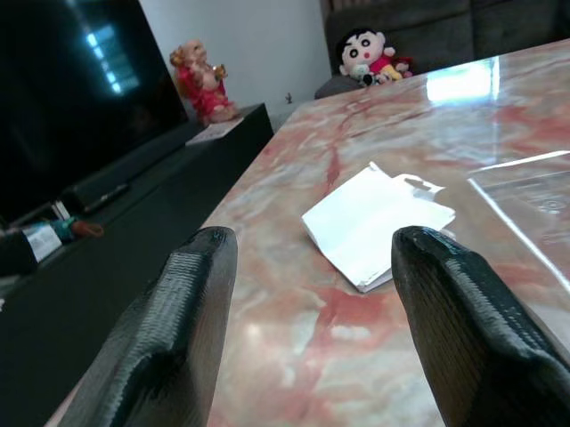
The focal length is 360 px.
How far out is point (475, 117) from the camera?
47.4cm

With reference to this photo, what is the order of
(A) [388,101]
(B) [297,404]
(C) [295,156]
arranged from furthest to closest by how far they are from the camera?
(A) [388,101], (C) [295,156], (B) [297,404]

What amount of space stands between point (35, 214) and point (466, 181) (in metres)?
1.19

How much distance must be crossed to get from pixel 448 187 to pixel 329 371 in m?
0.21

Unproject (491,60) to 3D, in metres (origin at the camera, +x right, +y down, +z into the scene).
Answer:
(0.412, -0.300, 0.726)

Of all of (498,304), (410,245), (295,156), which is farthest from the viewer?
(295,156)

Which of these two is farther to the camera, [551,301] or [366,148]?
[366,148]

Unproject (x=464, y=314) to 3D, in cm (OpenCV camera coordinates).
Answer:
(3.1, 1.8, 6.3)

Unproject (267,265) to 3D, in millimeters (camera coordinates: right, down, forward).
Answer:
(-17, 49, 316)

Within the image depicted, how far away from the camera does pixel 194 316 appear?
0.06m

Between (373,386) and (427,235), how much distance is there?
132 millimetres

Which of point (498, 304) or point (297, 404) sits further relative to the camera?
point (297, 404)

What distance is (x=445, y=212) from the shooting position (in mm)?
262

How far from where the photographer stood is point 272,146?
64.2 centimetres

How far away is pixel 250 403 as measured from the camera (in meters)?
0.20

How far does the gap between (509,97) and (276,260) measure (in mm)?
425

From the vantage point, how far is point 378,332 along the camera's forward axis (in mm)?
218

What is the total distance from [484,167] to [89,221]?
1044 millimetres

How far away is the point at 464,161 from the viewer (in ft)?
1.23

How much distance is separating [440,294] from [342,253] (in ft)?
0.69

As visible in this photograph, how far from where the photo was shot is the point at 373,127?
0.56 meters

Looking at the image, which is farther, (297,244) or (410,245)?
(297,244)

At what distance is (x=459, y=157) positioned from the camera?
388 mm
